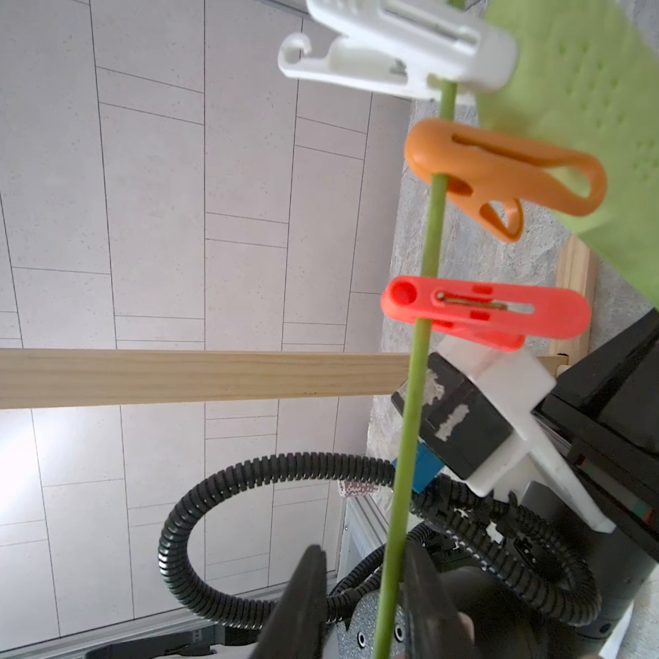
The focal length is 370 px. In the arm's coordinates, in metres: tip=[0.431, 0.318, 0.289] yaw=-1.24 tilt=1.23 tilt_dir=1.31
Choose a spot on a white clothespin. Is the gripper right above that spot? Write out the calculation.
White clothespin: pixel (409, 44)
Where the gripper would land: (636, 507)
Error right in the picture ~ 0.018 m (measured parallel to the ground, though from here the point appears left of the landing spot)
Error up in the picture ~ 0.121 m
Picture right, in the arm's axes = (cos(yaw), sin(yaw)) = (cos(-1.24), sin(-1.24)) = (0.325, -0.946)
Picture up, in the arm's axes = (-sin(yaw), cos(yaw)) = (0.946, 0.325)
Move = error right * picture right + error up * picture up = 0.018 * (0.325, -0.946) + 0.121 * (0.946, 0.325) = (0.120, 0.022) m
New position = tip + move = (0.431, 0.318) + (0.120, 0.022) = (0.551, 0.340) m
Length of the move = sqrt(0.120**2 + 0.022**2) = 0.122 m
Lined up (within 0.02 m)? 0.122 >= 0.02, so no
